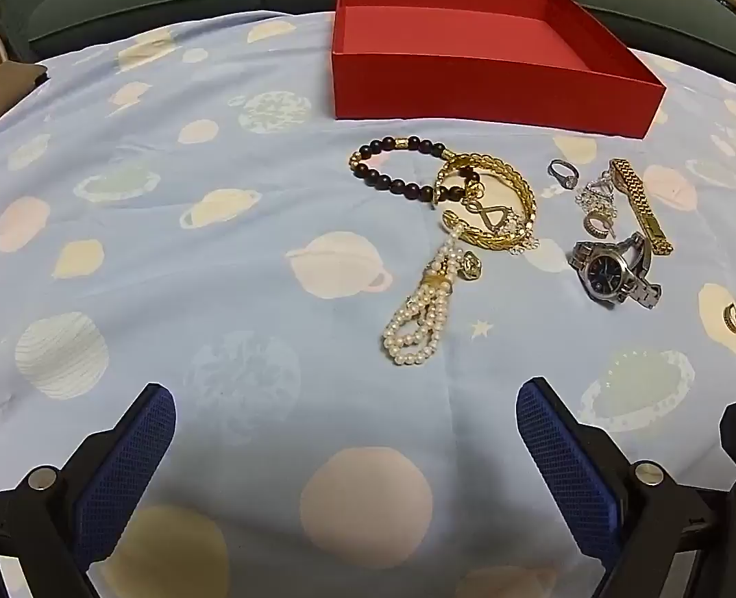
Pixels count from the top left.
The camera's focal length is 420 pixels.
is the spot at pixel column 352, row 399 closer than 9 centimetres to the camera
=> no
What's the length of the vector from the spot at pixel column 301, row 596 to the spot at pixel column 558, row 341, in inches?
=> 5.7 inches
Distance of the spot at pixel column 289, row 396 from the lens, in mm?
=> 163 millimetres
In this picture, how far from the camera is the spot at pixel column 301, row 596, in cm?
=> 12.0 centimetres
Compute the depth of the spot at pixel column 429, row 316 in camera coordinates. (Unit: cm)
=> 17.9 centimetres
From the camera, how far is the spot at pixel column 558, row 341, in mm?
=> 175 millimetres
